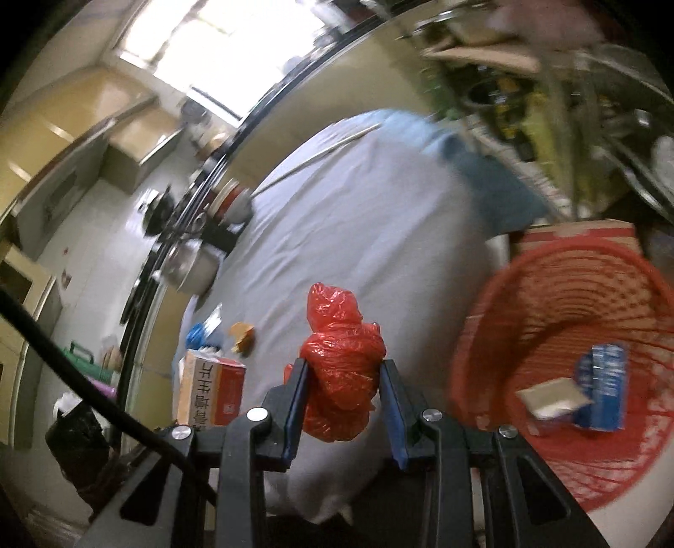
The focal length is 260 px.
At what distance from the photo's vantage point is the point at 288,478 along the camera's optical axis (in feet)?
0.69

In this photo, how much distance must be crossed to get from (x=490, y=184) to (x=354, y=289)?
257 millimetres

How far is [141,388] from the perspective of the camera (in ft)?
2.05

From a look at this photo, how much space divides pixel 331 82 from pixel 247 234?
1172 millimetres

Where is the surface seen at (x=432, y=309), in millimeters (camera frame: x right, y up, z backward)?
(72, -10, -195)

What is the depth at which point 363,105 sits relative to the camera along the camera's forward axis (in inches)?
47.84

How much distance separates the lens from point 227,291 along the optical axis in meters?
0.54

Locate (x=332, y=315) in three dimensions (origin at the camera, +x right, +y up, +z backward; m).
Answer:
(-0.004, -0.009, -0.124)

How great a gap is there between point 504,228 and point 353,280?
0.24 m

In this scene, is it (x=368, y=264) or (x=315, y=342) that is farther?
(x=368, y=264)

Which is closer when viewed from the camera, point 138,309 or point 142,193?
point 138,309

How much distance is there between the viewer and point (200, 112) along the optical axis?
4.963ft

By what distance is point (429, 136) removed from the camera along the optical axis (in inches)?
10.85

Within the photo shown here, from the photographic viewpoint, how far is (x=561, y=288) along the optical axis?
20.4 centimetres

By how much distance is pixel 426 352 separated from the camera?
0.19 m

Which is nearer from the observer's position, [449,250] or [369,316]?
[449,250]

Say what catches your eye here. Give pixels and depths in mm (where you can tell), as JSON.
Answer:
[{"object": "small pale box", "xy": [552, 401], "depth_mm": 172}, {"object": "basket", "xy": [569, 337]}, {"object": "blue packet", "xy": [603, 392]}, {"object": "crumpled red plastic bag", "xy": [341, 371], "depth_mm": 106}]

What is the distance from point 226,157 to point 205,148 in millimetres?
453
